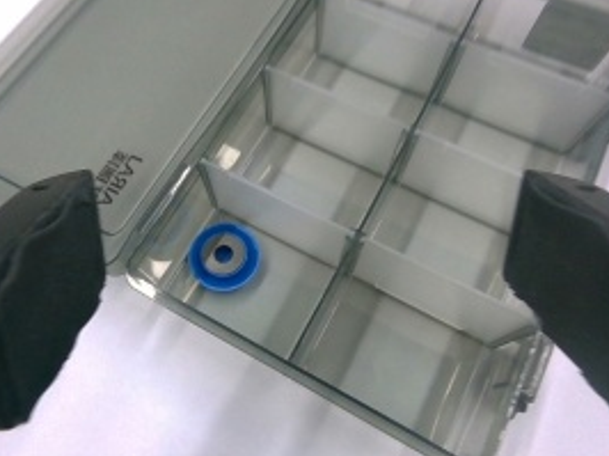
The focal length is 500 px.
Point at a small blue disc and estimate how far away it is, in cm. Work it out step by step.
Position in the image: (223, 253)
Opposite edges: (209, 226), (240, 288)
Size in the image = √((240 - 209)² + (288 - 226)²) = 69 px
True size ≈ 2.9 cm
Distance = focal length · true size / size in the image = 500 · 2.9 / 69 = 21.0 cm
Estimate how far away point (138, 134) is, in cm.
23.1
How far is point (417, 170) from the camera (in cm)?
20.6
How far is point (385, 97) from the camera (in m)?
0.242
